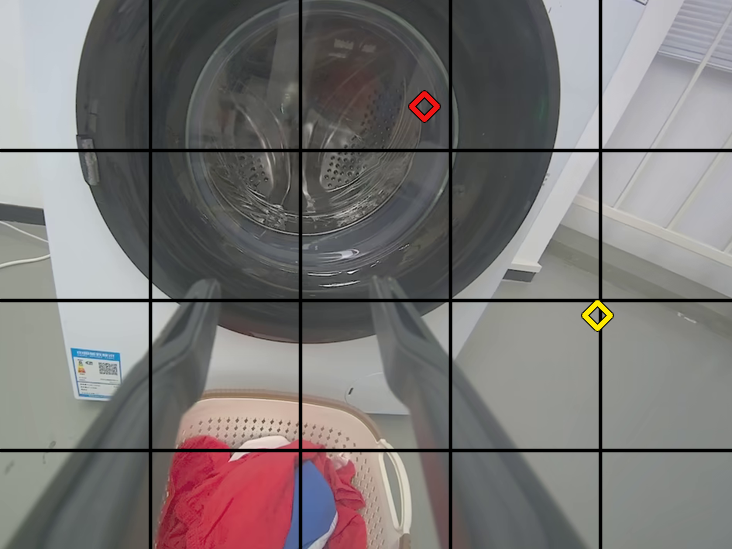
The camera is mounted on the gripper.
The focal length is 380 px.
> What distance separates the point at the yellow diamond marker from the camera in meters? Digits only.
1.377
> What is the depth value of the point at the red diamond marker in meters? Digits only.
0.427
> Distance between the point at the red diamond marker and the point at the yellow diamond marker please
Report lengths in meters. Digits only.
1.224
